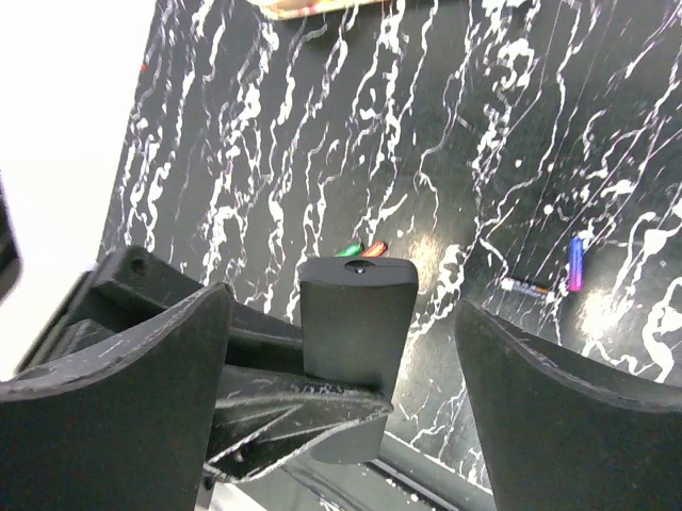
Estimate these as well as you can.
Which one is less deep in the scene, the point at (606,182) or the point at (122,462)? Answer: the point at (122,462)
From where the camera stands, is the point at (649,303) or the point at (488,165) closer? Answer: the point at (649,303)
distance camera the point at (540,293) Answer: approx. 35.1 cm
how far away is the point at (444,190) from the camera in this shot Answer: approx. 39.9 cm
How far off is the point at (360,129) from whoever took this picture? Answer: approx. 44.3 cm
